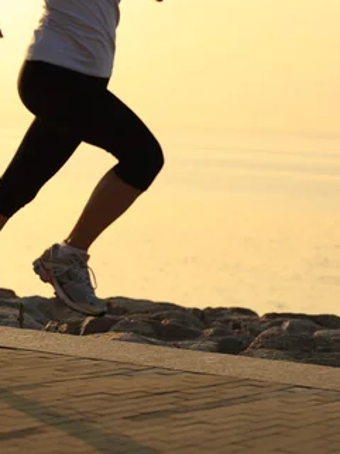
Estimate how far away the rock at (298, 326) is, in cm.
1343.0
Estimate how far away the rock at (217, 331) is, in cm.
1224.6
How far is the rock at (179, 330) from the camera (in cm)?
1187.5
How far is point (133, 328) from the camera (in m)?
11.867
